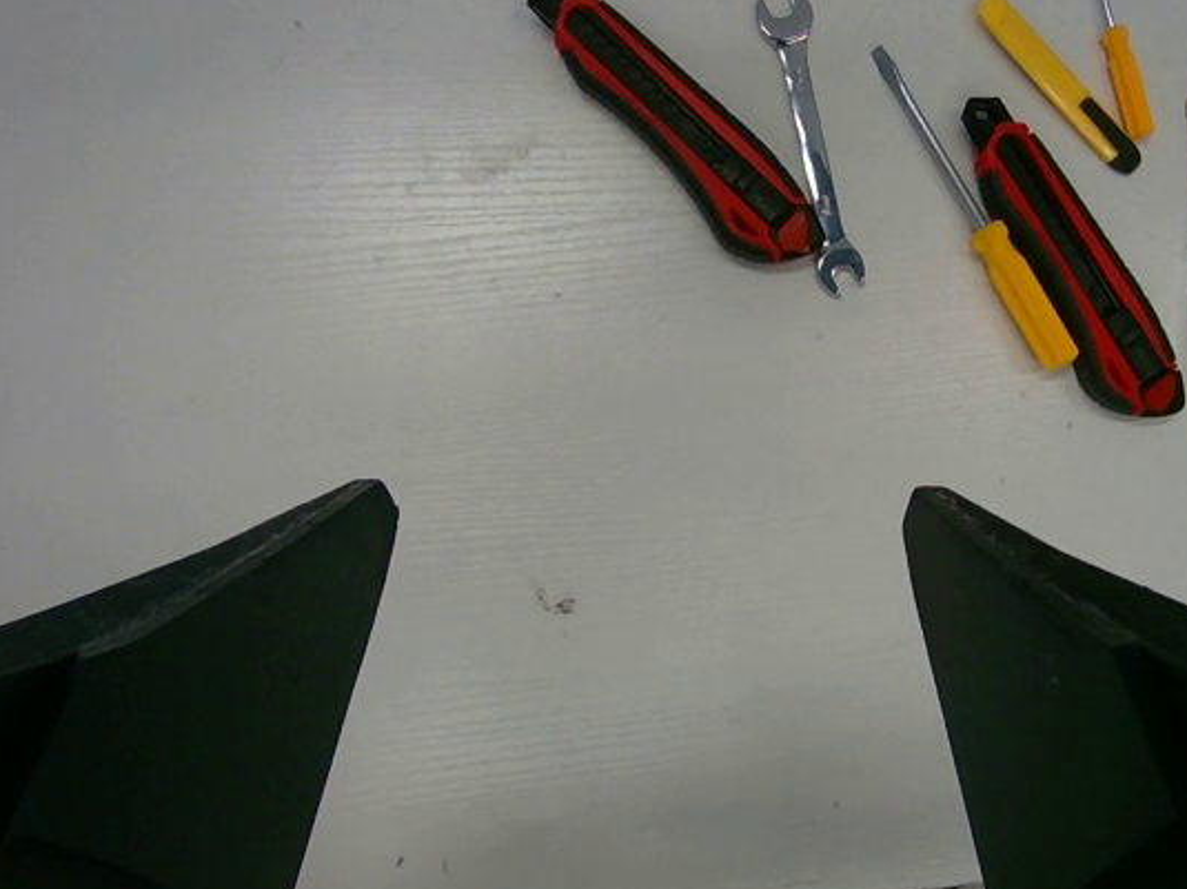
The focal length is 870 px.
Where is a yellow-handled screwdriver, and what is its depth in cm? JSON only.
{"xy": [1026, 300], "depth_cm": 36.6}
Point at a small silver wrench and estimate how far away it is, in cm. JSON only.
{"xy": [788, 29], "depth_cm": 37.5}
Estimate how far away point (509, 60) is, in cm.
36.7
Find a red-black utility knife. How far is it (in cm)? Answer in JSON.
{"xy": [759, 213], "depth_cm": 35.3}
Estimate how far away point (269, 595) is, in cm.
10.6
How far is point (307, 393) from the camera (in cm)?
35.6
